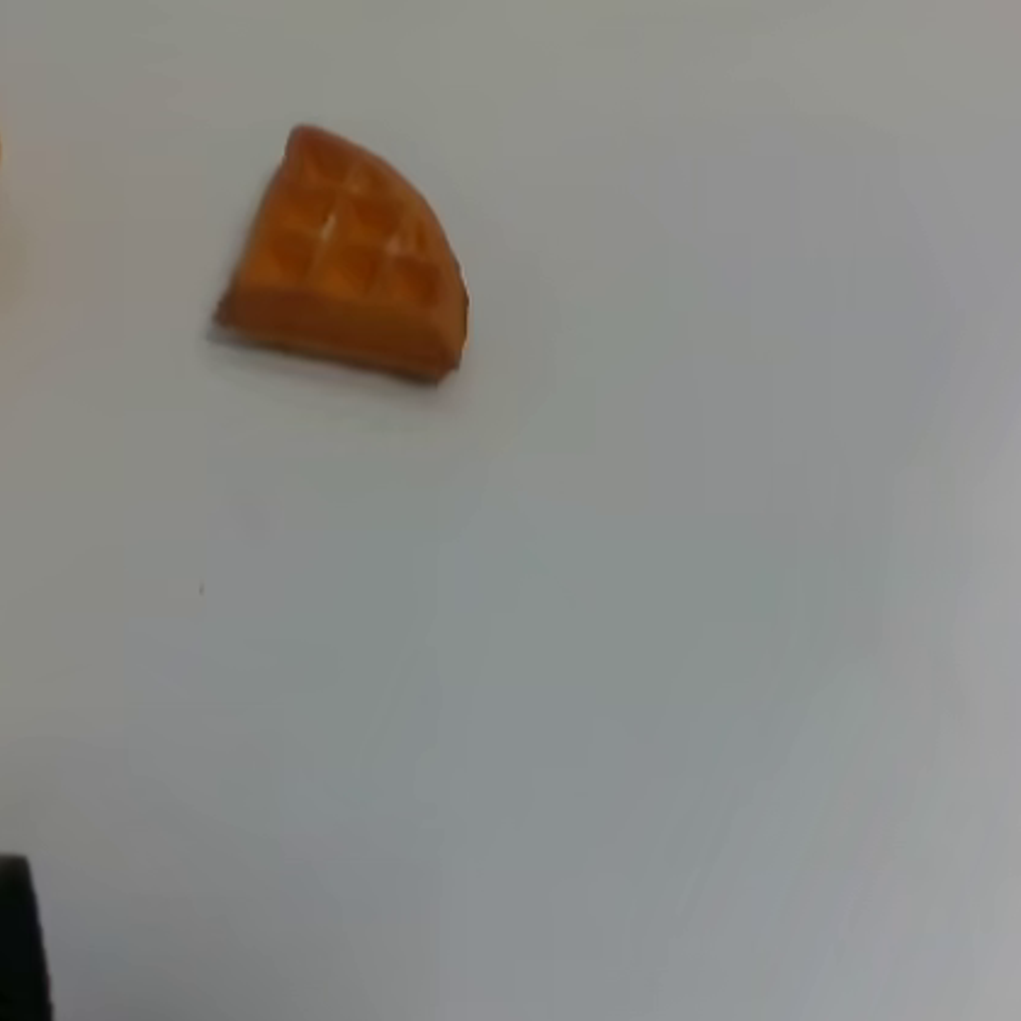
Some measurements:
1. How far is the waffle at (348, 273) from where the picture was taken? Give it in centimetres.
49.2 centimetres
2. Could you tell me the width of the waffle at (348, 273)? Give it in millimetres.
77 millimetres
